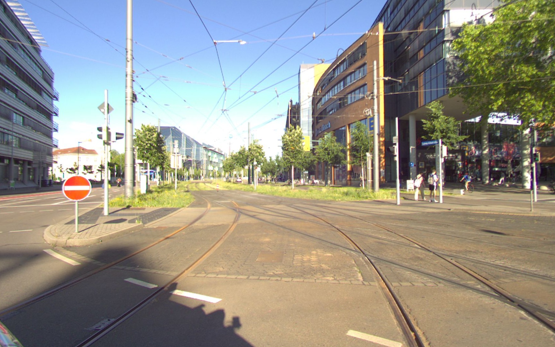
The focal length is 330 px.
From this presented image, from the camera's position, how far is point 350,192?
23833mm

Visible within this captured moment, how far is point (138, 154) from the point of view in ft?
92.5

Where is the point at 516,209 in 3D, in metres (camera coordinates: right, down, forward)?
(8.65, 1.26, 12.54)

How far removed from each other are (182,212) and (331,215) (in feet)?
20.6

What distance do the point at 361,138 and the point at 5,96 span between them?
153ft

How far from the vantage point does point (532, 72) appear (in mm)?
24815

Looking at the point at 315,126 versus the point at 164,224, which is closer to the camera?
the point at 164,224

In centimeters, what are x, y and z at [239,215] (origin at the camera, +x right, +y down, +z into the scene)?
(-141, 153, 1241)

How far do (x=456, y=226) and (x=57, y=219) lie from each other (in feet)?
40.7

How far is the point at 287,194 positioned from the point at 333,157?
2401 centimetres

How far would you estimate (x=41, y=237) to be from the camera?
296 inches

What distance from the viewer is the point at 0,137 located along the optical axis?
41.1 m

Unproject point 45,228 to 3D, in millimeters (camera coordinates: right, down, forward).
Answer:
(-6530, 1505, 9129)

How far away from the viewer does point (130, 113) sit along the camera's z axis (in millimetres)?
18975

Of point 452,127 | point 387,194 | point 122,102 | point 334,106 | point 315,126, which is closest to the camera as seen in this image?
point 122,102

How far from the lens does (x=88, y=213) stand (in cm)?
1248

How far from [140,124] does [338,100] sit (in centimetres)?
4152

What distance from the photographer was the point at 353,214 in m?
11.9

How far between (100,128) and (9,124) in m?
44.5

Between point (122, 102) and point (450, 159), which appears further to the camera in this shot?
point (450, 159)

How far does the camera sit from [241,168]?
54.5 meters

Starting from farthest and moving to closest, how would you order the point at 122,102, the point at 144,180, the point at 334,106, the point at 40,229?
the point at 334,106 → the point at 144,180 → the point at 122,102 → the point at 40,229
